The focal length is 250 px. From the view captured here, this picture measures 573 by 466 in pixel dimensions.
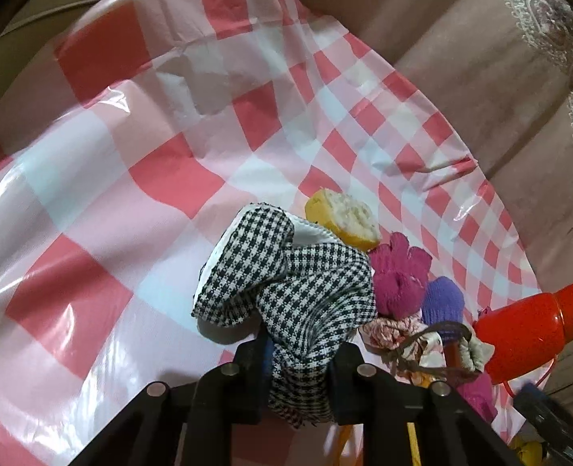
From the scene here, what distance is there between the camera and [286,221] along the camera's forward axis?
0.10 metres

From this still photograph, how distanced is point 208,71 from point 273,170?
110mm

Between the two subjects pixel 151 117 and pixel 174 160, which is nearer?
pixel 151 117

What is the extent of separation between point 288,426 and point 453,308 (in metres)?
0.18

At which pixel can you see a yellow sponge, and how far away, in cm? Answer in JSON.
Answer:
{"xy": [343, 219], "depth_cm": 20.1}

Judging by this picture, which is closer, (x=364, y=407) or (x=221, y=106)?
(x=364, y=407)

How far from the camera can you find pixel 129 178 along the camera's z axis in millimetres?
127

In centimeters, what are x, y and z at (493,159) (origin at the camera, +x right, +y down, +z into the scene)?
(46.2, -18.3, 39.7)

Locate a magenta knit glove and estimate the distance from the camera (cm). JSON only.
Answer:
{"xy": [399, 280], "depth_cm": 15.7}

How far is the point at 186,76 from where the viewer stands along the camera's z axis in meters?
0.14

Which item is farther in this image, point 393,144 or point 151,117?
point 393,144

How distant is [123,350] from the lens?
9.0cm

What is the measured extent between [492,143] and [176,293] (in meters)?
0.61

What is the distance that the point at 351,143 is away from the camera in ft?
1.18

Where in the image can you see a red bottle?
[536,335]

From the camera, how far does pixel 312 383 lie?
0.259 ft

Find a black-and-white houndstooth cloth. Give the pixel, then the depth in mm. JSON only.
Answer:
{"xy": [296, 285], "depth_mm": 86}

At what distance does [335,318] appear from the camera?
8.5cm

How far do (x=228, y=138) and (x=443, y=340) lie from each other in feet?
0.84

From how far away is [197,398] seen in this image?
0.187ft

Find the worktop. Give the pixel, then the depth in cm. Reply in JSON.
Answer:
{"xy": [99, 220], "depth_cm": 10.6}

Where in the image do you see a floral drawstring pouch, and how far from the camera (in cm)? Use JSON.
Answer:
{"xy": [396, 331], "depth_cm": 16.1}

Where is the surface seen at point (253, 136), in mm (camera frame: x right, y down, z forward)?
(-32, -91, 222)
